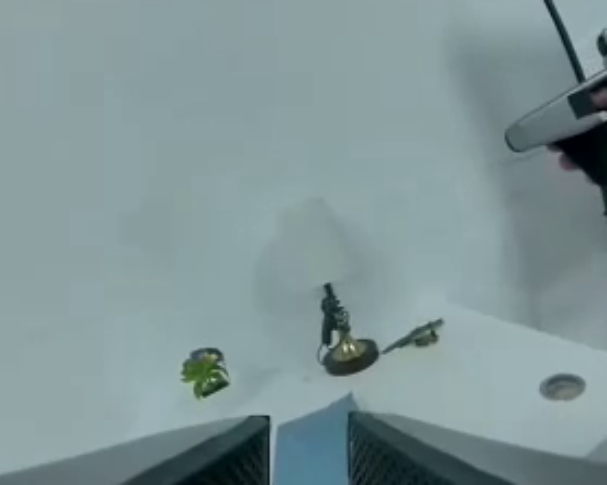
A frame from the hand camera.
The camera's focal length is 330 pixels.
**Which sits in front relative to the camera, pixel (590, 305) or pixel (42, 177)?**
pixel (42, 177)

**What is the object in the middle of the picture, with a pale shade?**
A table lamp

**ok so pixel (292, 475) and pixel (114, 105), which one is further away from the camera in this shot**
pixel (114, 105)

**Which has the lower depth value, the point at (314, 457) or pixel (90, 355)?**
point at (314, 457)

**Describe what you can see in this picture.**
A lamp with a pale shade and a dark base stands on a white surface, with a small green plant to its left and a round metal fitting off to the right. The gripper's dark jaws are at the bottom with something flat and blue between them. At the upper right, part of a hand is holding a silver and black device with a cable nearby.

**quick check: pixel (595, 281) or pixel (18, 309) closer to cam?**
pixel (18, 309)

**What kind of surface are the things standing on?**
A plain white surface

